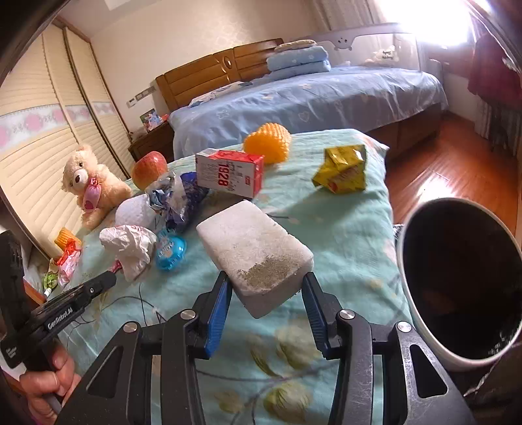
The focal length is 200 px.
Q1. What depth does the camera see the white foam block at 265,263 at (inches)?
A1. 4.3 inches

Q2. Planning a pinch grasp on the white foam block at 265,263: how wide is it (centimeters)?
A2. 4.4 centimeters

